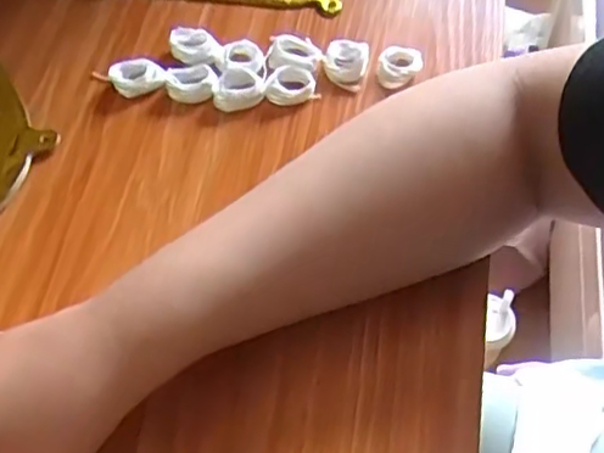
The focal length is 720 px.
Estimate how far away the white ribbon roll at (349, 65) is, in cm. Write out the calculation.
Edge pixels: (346, 39), (346, 89)
Physical size: about 3.3 cm
Size in the image = 89 - 39 = 50 px
Distance = focal length * physical size / size in the image = 720 * 3.3 / 50 = 47.5 cm
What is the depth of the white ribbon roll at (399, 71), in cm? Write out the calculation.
Edge pixels: (376, 68), (422, 68)
Physical size: about 3.0 cm
Size in the image = 422 - 376 = 46 px
Distance = focal length * physical size / size in the image = 720 * 3.0 / 46 = 47.0 cm
